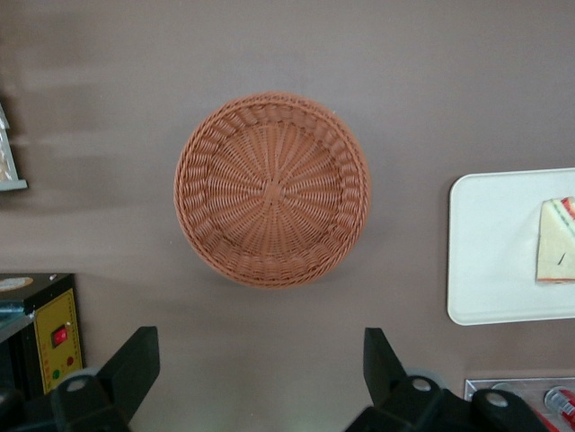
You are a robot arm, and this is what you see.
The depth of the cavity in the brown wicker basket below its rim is 5 centimeters.
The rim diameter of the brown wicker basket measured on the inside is 27 centimeters.
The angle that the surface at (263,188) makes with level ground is 2 degrees.
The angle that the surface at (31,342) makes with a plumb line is 6 degrees.
